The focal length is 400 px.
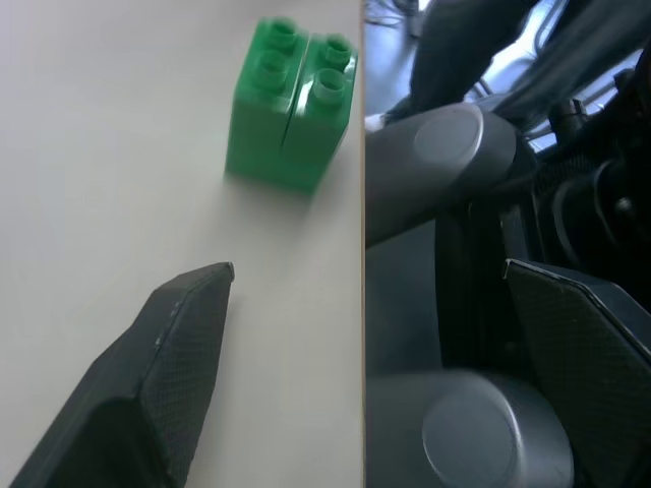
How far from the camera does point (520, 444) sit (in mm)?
219

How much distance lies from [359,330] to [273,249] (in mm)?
37

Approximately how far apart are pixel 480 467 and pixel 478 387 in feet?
0.148

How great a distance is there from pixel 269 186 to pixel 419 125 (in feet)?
0.877

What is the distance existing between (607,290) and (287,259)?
83 mm

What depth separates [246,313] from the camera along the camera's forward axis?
0.379 feet

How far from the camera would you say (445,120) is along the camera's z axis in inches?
13.75

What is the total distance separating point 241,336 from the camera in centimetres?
11.2

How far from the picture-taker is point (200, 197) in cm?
12.6

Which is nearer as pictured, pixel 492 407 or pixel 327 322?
pixel 327 322

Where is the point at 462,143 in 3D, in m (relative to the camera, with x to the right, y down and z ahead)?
(0.114, -0.085, 0.334)

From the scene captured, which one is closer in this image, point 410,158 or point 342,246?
point 342,246

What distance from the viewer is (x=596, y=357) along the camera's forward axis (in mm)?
68

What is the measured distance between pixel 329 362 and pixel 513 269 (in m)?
0.056

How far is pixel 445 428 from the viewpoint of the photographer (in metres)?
0.245

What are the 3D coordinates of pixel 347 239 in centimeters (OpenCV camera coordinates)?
(0.7, -0.2, 13.4)

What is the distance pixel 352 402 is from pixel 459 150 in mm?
275

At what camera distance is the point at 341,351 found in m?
0.118

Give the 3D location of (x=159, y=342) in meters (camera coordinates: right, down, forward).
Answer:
(-0.026, 0.015, 0.062)

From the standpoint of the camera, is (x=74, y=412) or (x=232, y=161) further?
(x=232, y=161)

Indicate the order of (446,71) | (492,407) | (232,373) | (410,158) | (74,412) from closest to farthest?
1. (74,412)
2. (232,373)
3. (492,407)
4. (410,158)
5. (446,71)

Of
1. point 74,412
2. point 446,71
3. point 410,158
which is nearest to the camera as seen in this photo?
point 74,412

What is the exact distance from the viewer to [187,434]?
0.068 m
